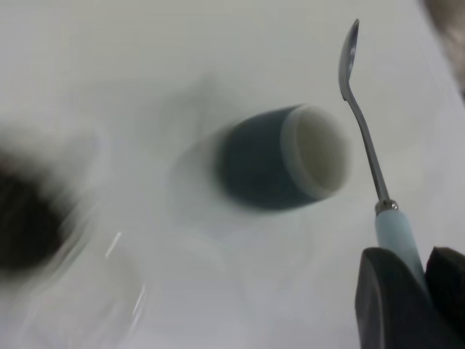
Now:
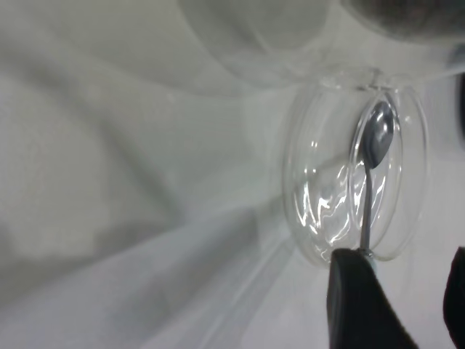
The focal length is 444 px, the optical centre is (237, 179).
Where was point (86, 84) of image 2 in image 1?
out of view
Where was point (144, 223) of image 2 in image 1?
out of view
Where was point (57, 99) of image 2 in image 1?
out of view
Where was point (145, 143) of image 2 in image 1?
out of view
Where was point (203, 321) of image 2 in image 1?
out of view
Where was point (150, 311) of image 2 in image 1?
out of view
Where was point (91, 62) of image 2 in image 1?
out of view
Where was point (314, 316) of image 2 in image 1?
out of view
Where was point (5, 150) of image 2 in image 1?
out of view
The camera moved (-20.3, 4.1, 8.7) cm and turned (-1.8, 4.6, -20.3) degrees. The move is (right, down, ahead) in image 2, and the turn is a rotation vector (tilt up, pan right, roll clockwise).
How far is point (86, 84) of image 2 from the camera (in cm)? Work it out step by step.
Same point in image 1: out of view, so can't triangulate
Depth ≈ 11.8 cm
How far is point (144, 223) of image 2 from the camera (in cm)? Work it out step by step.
Same point in image 1: out of view, so can't triangulate
Depth ≈ 13.5 cm
